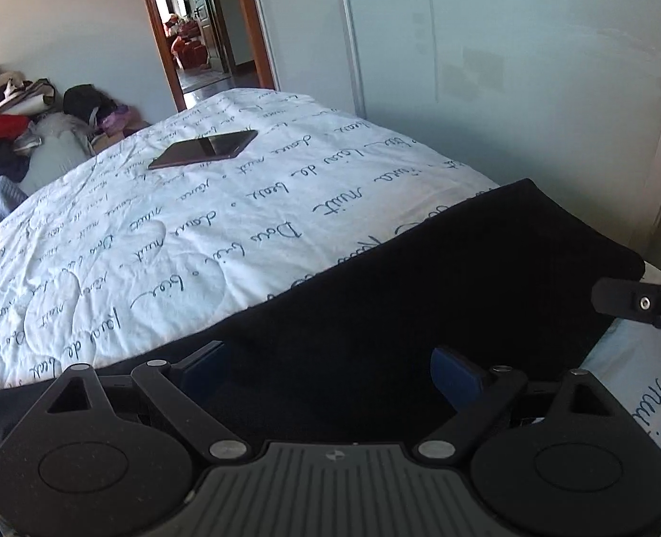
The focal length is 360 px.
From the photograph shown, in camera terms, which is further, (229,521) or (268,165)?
(268,165)

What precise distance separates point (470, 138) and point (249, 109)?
1.316 ft

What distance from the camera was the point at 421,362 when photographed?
0.562 ft

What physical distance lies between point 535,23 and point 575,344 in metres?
0.452

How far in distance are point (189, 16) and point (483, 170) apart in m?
4.293

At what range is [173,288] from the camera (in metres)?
0.255

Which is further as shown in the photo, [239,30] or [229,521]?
[239,30]

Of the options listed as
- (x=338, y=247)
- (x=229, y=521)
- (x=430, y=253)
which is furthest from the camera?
(x=338, y=247)

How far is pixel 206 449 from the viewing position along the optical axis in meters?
0.062

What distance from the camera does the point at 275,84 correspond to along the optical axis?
4.774ft

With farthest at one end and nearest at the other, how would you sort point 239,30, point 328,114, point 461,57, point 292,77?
point 239,30
point 292,77
point 461,57
point 328,114

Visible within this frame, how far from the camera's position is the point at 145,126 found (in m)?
2.062

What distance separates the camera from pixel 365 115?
900 millimetres

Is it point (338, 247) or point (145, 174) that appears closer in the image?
point (338, 247)

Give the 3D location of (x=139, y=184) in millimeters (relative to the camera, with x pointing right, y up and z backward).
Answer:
(-253, 110, -413)

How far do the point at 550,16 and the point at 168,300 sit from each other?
1.830ft

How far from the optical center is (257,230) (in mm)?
284

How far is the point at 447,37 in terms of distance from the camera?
1.663 ft

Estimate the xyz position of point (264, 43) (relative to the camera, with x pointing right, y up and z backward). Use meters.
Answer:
(-0.296, 0.989, -1.320)

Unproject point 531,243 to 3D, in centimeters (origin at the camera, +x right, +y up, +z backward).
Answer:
(13.7, 1.6, -21.4)

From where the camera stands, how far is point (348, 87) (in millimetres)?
916

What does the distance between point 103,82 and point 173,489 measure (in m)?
2.641

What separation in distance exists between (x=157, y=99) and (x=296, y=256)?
2.497 metres
